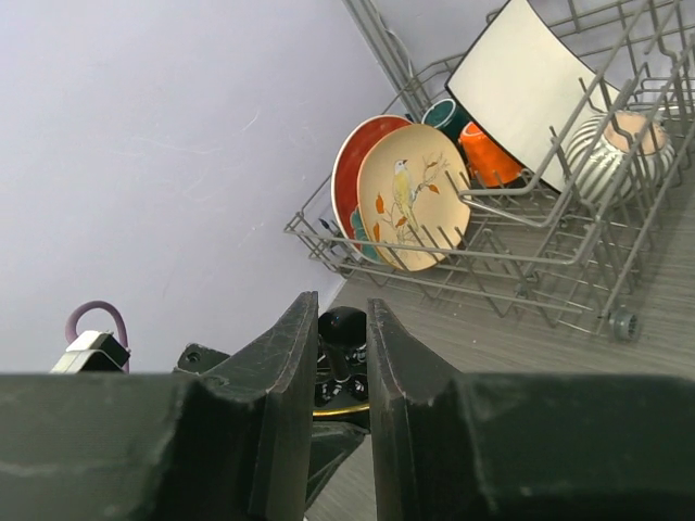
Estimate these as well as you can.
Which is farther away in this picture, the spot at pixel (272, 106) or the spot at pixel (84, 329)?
The spot at pixel (272, 106)

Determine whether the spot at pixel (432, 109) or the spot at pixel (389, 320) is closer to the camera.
The spot at pixel (389, 320)

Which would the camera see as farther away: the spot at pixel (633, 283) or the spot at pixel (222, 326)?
The spot at pixel (222, 326)

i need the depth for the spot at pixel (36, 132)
About 530 mm

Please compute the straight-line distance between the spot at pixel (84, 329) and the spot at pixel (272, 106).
About 447 mm

